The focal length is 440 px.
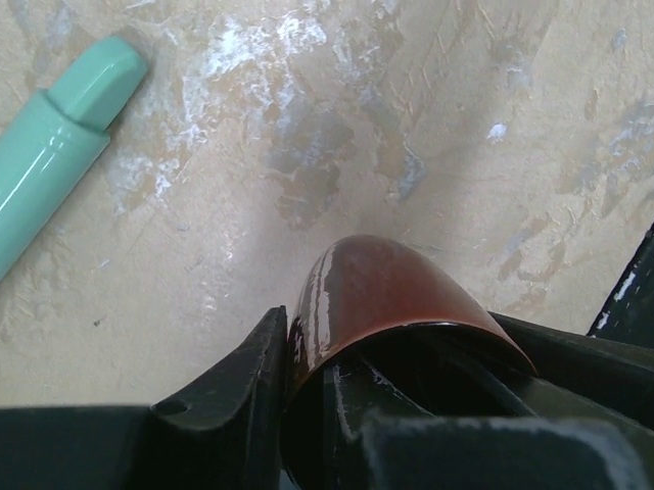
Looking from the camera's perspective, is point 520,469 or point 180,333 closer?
point 520,469

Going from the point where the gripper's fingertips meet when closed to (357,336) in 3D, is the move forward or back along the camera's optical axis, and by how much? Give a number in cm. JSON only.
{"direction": "back", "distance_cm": 5.5}

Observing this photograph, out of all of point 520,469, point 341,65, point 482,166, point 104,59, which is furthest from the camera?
point 482,166

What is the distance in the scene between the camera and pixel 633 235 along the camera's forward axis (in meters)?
0.240

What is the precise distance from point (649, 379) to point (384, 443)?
99 millimetres

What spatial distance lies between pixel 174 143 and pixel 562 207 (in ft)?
0.657

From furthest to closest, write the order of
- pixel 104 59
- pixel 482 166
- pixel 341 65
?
pixel 482 166, pixel 341 65, pixel 104 59

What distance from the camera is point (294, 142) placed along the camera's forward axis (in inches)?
8.25

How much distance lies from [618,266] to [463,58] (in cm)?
14.8

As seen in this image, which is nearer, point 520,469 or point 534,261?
point 520,469

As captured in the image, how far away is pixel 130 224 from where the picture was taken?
215 mm

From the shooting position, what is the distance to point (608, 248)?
0.792 ft

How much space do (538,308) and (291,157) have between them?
6.43 inches

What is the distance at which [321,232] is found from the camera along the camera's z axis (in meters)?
0.225

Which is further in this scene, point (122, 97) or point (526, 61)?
point (526, 61)

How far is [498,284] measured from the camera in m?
0.243

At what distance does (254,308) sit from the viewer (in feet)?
0.770

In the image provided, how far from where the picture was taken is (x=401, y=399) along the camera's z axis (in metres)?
0.077

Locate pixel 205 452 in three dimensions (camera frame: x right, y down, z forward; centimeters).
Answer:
(-1.3, 2.1, 4.5)

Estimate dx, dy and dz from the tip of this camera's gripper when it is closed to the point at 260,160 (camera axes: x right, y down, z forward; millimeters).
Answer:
(-25, -66, 63)

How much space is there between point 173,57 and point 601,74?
202 millimetres

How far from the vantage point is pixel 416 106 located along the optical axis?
8.23 inches

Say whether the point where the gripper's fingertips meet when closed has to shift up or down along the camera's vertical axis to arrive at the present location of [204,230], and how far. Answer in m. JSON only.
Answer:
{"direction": "up", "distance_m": 0.033}

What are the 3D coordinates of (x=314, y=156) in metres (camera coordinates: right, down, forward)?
(-0.006, -0.043, 0.213)

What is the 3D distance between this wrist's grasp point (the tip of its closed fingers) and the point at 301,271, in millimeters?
84

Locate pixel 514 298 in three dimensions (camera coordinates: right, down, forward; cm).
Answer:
(10.6, 3.0, 24.6)
